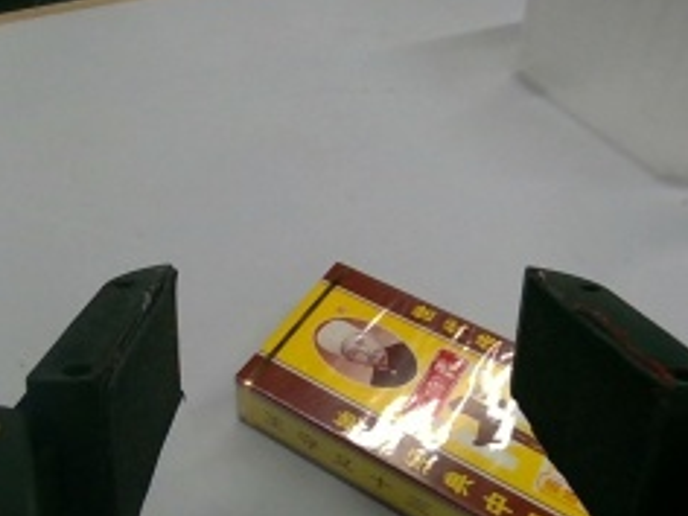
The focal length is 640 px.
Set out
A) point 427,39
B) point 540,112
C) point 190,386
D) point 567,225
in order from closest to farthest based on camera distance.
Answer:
point 190,386 → point 567,225 → point 540,112 → point 427,39

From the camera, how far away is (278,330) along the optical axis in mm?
200

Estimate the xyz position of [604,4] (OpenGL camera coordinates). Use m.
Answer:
(0.116, 0.114, -0.297)

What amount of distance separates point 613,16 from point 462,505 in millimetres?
234

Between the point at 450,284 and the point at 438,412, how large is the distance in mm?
79

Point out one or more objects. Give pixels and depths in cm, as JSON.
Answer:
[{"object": "box", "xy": [430, 424], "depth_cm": 18.0}]

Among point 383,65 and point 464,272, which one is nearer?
point 464,272

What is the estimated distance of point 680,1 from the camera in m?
0.27

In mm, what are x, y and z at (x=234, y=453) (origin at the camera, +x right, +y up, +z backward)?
(-34, -61, -194)

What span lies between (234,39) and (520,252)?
22.8 cm

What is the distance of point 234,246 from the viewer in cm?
26.1

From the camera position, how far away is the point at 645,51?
28.8 centimetres

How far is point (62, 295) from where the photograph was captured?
236mm

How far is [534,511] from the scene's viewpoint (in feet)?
0.54

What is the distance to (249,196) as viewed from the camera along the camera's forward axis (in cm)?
28.4

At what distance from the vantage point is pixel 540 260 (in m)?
0.27

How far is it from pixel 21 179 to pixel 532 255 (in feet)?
0.76

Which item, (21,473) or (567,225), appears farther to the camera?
(567,225)
